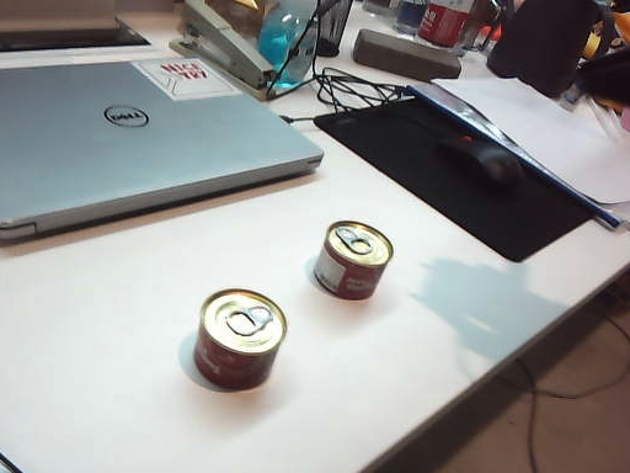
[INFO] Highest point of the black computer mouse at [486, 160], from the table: 32 mm
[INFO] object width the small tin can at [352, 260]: 49 mm
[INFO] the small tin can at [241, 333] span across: 48 mm
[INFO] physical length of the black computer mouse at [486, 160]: 99 mm
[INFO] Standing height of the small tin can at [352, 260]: 38 mm
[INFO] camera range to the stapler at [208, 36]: 688 mm
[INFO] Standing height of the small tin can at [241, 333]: 38 mm
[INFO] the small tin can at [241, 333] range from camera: 333 mm
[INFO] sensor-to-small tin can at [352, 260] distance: 413 mm
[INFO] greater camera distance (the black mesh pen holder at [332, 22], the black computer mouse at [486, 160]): the black mesh pen holder
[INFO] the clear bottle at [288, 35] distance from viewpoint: 674 mm
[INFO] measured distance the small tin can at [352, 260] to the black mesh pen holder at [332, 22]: 563 mm
